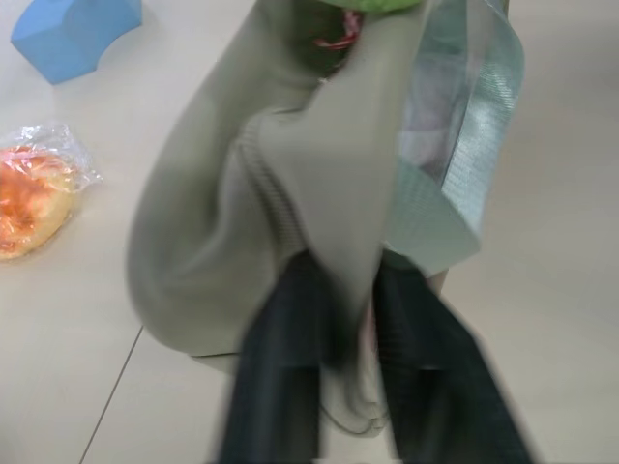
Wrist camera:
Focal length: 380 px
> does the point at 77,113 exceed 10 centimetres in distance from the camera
Yes.
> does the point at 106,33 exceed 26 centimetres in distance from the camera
Yes.
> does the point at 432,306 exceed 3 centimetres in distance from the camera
Yes.
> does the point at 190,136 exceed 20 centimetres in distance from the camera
No.
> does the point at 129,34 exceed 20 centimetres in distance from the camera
Yes.
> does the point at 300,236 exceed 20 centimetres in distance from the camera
No.
